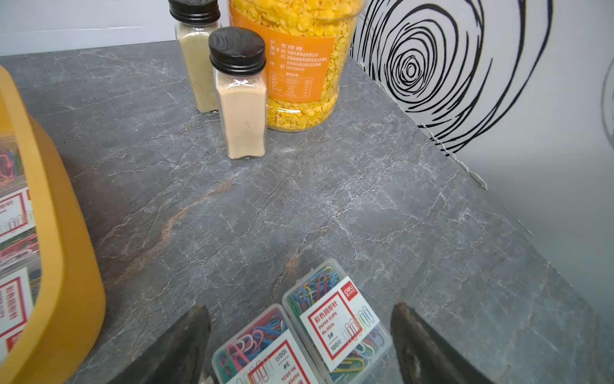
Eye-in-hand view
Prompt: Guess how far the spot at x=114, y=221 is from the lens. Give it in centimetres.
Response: The depth is 18.6 cm.

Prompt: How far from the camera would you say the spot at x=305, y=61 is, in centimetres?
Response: It's roughly 19.8 cm from the lens.

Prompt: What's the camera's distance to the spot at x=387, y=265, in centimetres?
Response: Its depth is about 20.4 cm.

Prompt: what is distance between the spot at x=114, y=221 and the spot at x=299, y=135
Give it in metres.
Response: About 0.203 m apart.

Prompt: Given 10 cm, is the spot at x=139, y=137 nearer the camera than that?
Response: no

